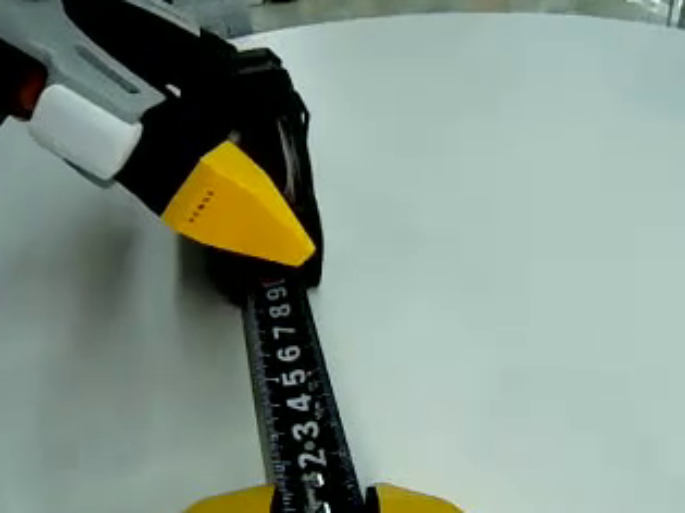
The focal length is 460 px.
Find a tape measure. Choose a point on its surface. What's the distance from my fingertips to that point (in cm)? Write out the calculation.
Where the fingertips would meet: pixel (339, 469), depth: about 12.5 cm
Tape measure: pixel (294, 401), depth: about 12.7 cm
Ahead = object depth - fingertip depth = 12.7 - 12.5 = 0.2 cm
Right of the fingertips: about -1.3 cm
Down from the fingertips: about -2.1 cm
Distance = sqrt(ahead^2 + right^2 + down^2) = sqrt(0.2^2 + (-1.3)^2 + (-2.1)^2) = 2.5 cm
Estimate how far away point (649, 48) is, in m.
0.440
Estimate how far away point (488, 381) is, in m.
0.155
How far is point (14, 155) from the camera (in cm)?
32.7
